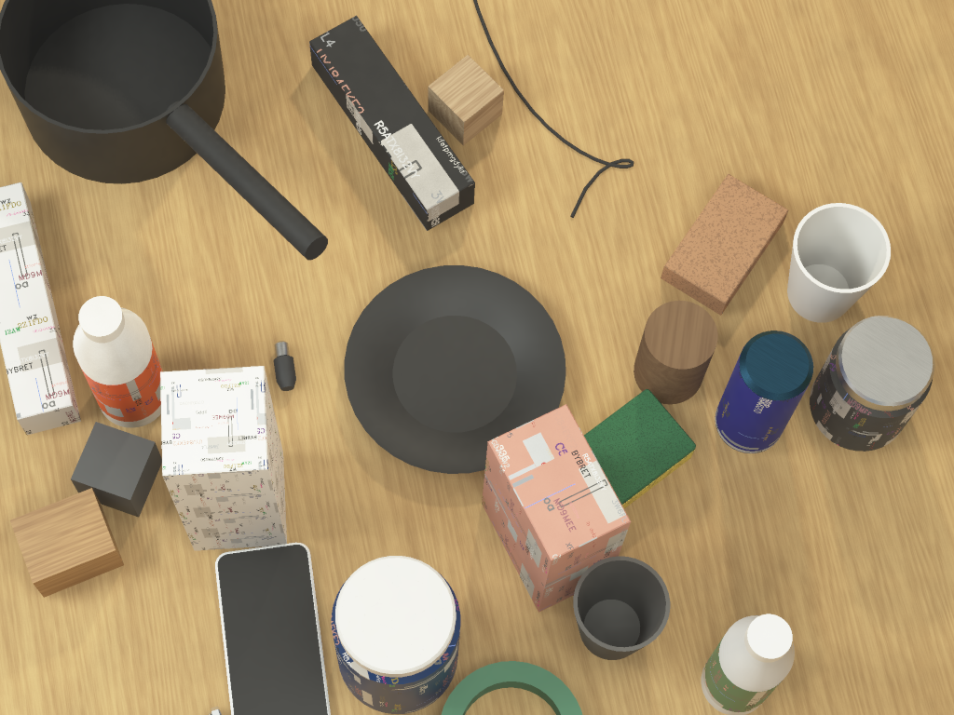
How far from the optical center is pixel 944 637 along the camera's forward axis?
58.68 inches

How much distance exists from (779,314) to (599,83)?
24.4 centimetres

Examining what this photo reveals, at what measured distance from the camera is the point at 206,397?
1.33 m

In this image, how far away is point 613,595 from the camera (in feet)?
4.86

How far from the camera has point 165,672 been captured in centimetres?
146.7

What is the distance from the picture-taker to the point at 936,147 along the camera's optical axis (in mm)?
1630

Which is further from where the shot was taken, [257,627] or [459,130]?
[459,130]

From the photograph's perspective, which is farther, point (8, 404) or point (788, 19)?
point (788, 19)

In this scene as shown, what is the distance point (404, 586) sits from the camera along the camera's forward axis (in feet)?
4.43

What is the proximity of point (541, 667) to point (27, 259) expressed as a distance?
49.9 centimetres

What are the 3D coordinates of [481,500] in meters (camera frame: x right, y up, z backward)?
(0.003, -0.108, -1.518)

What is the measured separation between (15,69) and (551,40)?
0.43 metres

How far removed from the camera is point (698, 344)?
1479 millimetres

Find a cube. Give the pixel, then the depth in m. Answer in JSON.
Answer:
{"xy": [117, 468], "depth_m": 1.470}

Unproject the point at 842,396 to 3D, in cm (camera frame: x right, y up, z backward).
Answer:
(26.7, -2.8, -146.0)

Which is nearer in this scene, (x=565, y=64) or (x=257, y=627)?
(x=257, y=627)

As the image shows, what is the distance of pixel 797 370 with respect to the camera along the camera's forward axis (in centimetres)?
141.7

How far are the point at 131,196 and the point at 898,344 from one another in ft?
2.00
